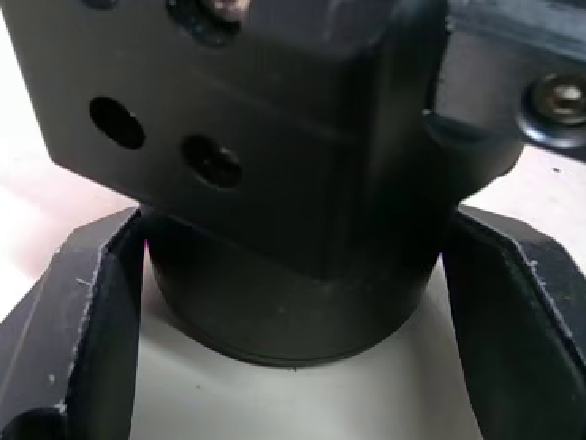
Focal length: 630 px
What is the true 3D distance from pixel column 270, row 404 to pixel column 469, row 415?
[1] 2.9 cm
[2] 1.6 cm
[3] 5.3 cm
1
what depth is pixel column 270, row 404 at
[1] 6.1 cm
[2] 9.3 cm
2
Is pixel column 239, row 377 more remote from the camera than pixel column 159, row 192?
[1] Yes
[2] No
1
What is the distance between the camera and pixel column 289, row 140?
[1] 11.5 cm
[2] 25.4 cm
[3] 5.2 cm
3
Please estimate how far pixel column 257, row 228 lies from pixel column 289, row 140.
1.2 cm
